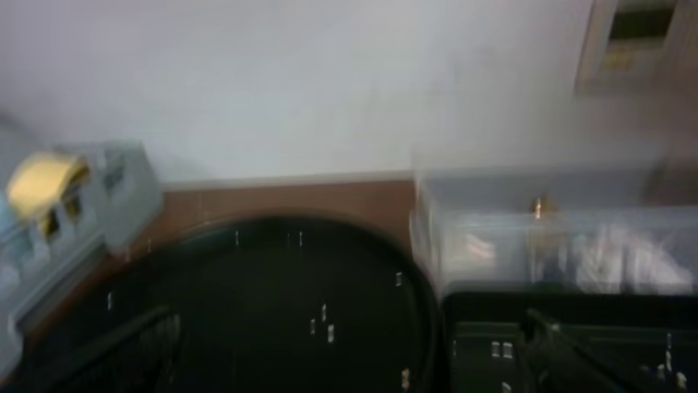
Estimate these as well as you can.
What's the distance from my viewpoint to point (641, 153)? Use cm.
57.5 cm
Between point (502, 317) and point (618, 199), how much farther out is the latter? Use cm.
16.5 cm
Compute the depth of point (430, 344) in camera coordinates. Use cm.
27.8 cm
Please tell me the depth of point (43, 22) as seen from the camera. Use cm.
54.3 cm
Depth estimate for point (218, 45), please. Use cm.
54.9 cm
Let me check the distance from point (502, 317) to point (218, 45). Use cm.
53.5 cm
